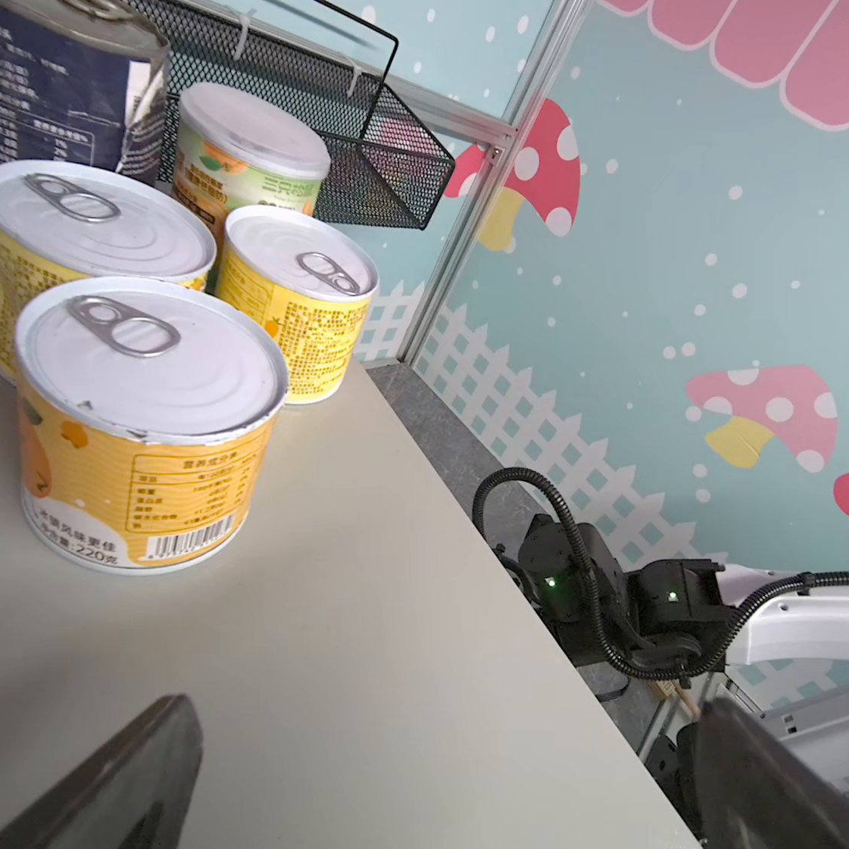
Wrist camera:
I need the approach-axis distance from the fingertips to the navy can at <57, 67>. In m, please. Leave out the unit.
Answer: 0.164
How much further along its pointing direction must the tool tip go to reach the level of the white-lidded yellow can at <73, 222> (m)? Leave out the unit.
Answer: 0.138
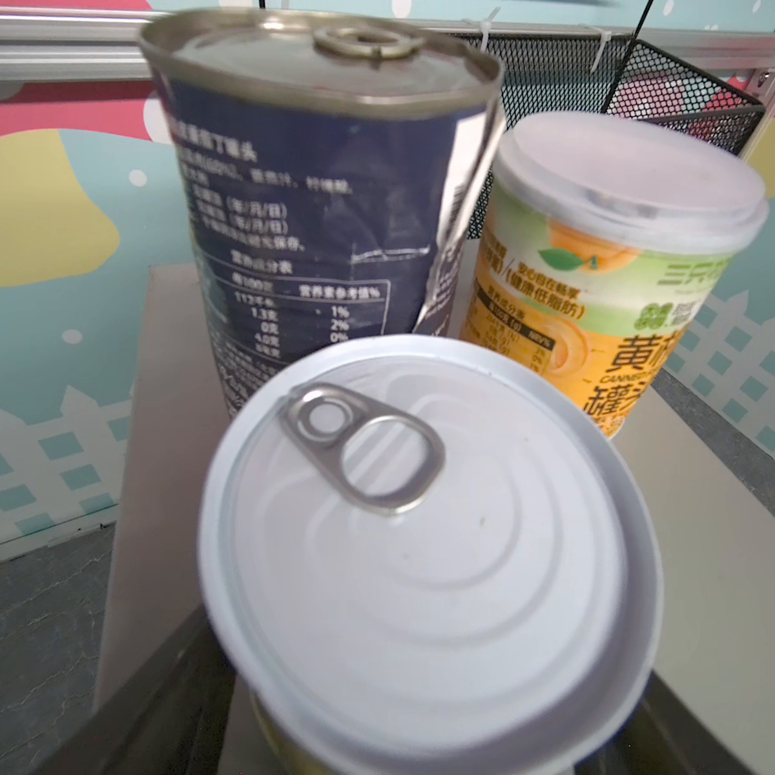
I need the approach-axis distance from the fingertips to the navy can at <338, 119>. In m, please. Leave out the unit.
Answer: 0.020
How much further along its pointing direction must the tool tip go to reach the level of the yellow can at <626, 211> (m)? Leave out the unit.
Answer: 0.051
